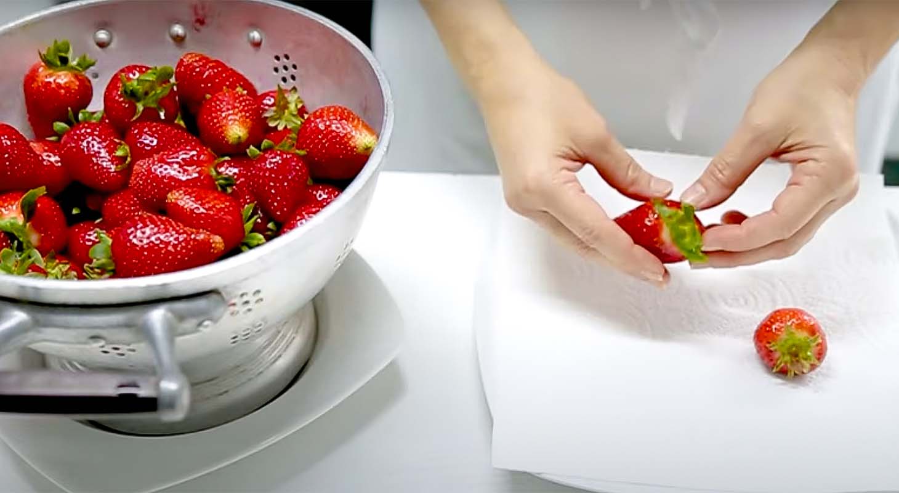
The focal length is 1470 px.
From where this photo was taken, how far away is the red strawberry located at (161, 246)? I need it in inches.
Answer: 29 inches
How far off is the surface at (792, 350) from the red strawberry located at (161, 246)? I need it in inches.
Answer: 13 inches
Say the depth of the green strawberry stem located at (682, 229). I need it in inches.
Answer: 33 inches
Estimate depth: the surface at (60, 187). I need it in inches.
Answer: 32 inches
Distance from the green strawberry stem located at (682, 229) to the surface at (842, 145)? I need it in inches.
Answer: 4 inches
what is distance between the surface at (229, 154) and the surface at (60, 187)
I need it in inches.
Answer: 4 inches
